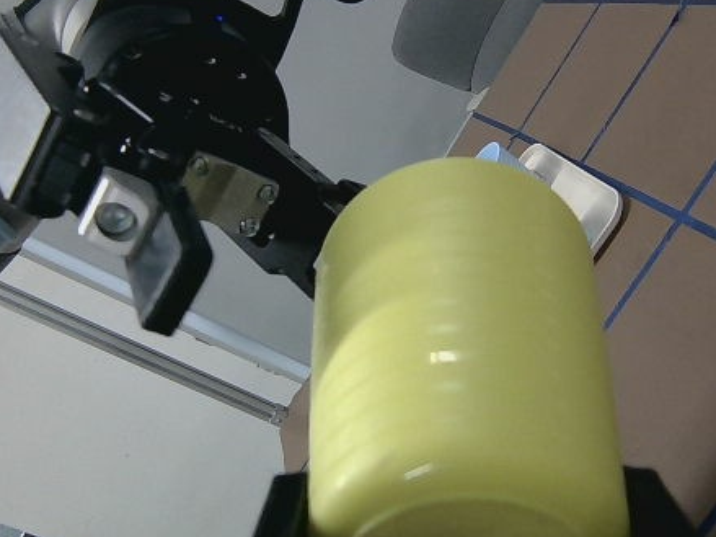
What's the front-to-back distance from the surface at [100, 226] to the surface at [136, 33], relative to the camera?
about 66 mm
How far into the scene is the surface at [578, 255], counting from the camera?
about 164 mm
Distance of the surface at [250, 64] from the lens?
about 273 mm
